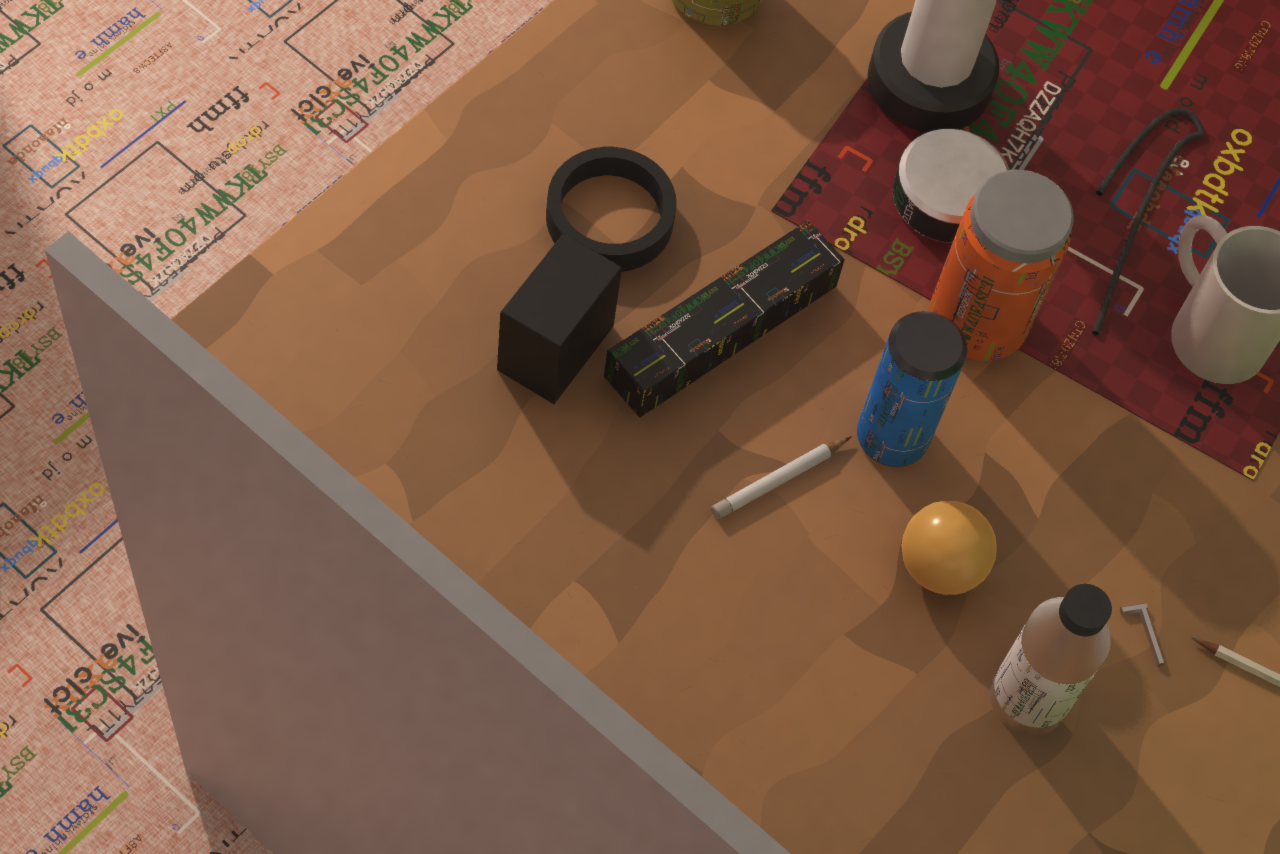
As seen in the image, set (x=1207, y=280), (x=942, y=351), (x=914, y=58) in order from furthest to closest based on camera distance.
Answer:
(x=914, y=58), (x=1207, y=280), (x=942, y=351)

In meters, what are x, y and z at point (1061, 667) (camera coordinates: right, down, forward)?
(0.265, 0.151, 1.435)

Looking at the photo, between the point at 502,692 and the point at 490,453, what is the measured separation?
0.782 feet

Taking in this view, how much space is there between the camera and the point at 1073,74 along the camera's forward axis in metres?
1.796

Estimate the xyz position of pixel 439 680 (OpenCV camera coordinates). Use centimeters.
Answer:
(-13.1, 16.5, 148.6)

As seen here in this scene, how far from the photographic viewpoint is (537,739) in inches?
56.09

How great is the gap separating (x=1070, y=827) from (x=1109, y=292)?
1.367ft

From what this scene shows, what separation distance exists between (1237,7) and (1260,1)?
2.1 centimetres

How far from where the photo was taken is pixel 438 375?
5.326 ft

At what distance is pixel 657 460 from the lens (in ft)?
5.269

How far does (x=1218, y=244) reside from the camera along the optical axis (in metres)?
1.609

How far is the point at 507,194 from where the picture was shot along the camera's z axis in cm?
170.0

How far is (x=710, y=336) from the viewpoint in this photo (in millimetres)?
1612

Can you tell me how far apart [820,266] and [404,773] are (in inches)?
19.26

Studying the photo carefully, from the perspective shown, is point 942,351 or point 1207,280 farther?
point 1207,280

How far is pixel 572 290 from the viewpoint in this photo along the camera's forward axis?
5.149 feet

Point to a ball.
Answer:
(949, 547)

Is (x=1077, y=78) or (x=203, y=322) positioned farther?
(x=1077, y=78)
